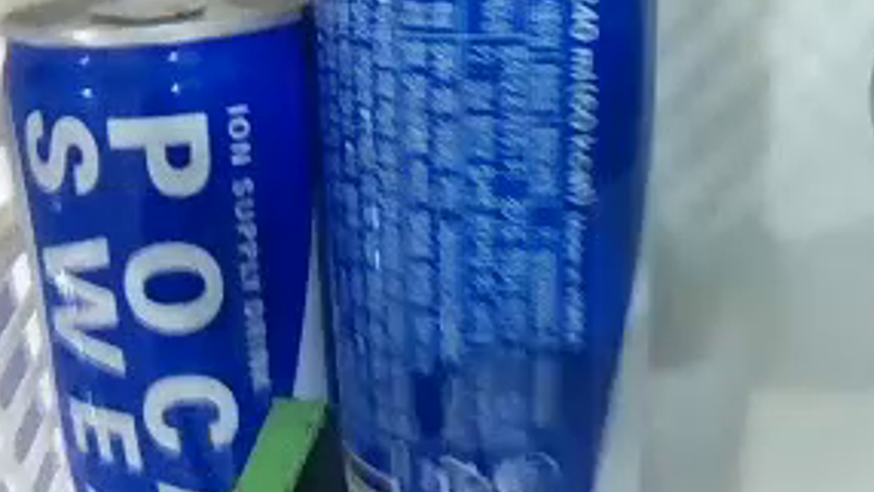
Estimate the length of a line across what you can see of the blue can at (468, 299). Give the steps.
Real size ≈ 4.2 cm
Opposite edges: (331, 299), (631, 299)
Apparent size = 631 − 331 = 300 px
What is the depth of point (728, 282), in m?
0.205
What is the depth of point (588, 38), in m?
0.139
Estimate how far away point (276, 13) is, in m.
0.148
